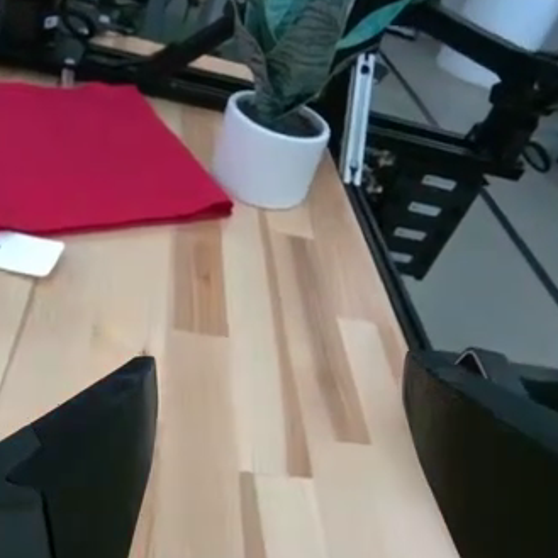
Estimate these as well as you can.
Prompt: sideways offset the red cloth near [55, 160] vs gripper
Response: 16 centimetres left

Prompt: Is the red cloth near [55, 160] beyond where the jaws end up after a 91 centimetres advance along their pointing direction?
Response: no

